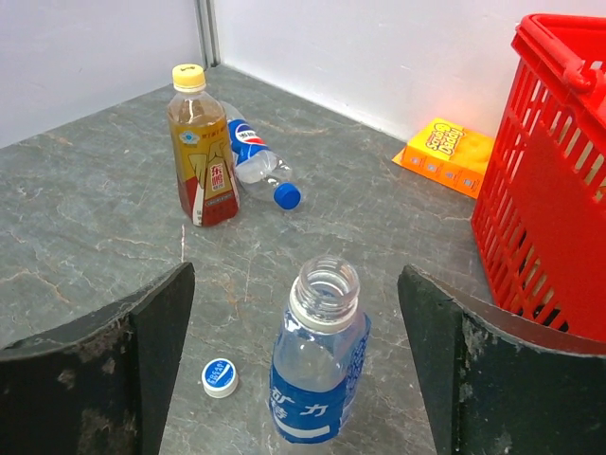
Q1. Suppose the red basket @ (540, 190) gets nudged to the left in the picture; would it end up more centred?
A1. Yes.

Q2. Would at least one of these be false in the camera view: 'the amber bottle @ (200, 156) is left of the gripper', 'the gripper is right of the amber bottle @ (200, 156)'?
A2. No.

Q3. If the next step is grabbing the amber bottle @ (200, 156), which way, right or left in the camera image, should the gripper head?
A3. Left.

